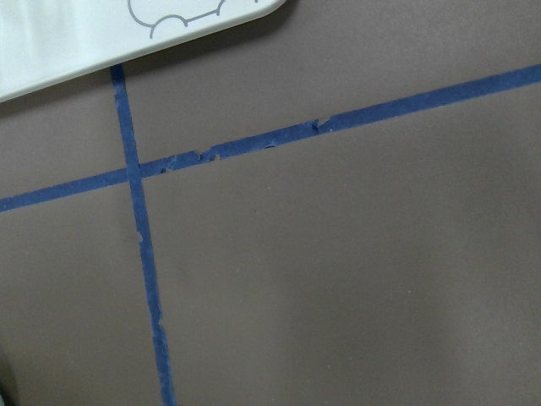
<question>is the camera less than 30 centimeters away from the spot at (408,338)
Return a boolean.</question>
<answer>True</answer>
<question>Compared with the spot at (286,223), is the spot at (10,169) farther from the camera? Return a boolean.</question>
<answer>True</answer>
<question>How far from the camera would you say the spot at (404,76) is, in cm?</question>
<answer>23.2</answer>
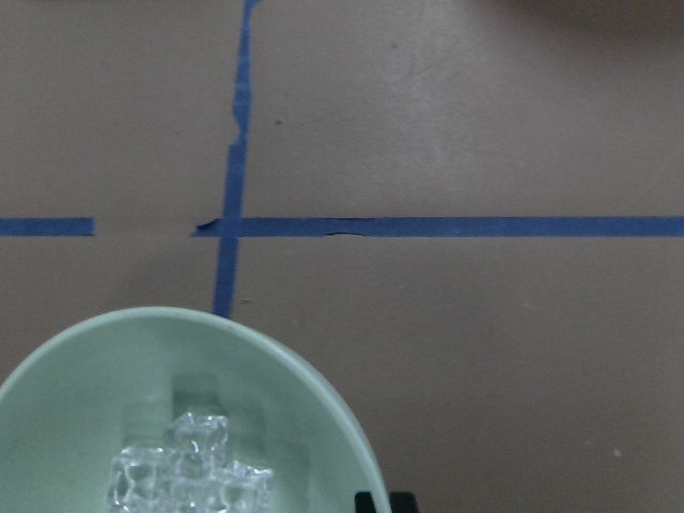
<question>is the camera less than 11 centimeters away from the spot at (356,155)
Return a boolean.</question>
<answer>False</answer>
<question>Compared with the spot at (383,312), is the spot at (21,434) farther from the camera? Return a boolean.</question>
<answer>False</answer>
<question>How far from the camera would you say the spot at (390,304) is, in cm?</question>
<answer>23.3</answer>
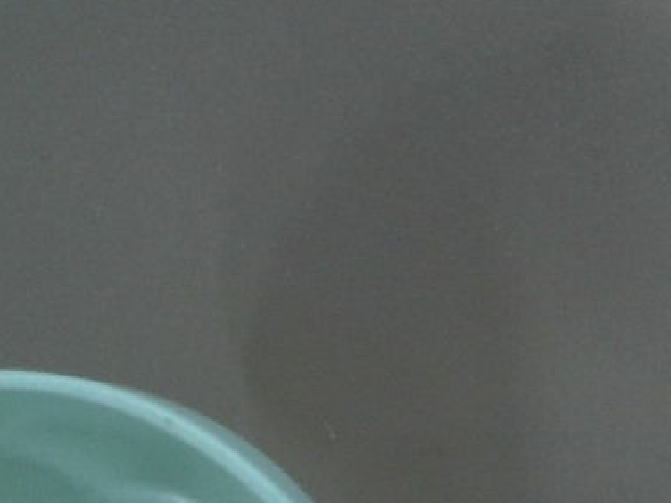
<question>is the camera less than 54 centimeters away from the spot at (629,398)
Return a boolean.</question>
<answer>True</answer>
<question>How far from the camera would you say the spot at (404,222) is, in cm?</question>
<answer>22.7</answer>
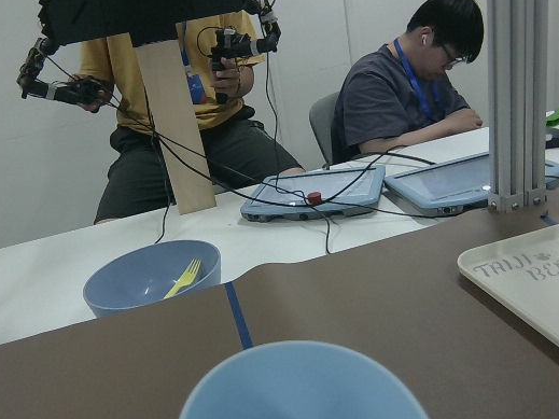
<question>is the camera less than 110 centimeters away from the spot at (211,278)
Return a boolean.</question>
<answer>True</answer>
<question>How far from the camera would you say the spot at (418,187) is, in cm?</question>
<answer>100.9</answer>
